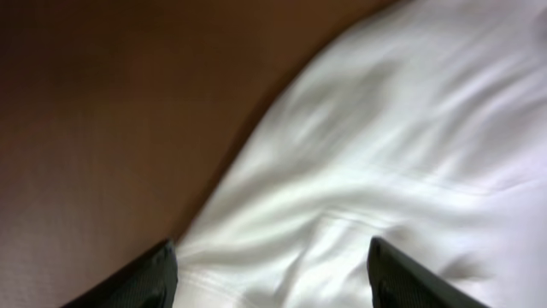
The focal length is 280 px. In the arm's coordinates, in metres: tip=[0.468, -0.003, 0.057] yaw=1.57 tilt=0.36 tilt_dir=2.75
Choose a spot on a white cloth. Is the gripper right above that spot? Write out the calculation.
White cloth: at (394, 152)
Going straight down, the gripper lands at: (257, 199)
Offset right in the picture ~ 0.082 m
Offset up in the picture ~ 0.027 m
Picture right, in the arm's axes = (cos(yaw), sin(yaw)) = (cos(1.57), sin(1.57)) = (0.001, 1.000)
Picture up, in the arm's axes = (-sin(yaw), cos(yaw)) = (-1.000, 0.001)
Move = offset right * picture right + offset up * picture up = 0.082 * (0.001, 1.000) + 0.027 * (-1.000, 0.001) = (-0.027, 0.082) m
Target = tip + move = (0.468, -0.003) + (-0.027, 0.082) = (0.441, 0.079) m
Distance to move = sqrt((-0.027)**2 + 0.082**2) = 0.086 m
Lined up (within 0.02 m)? 0.086 >= 0.02, so no
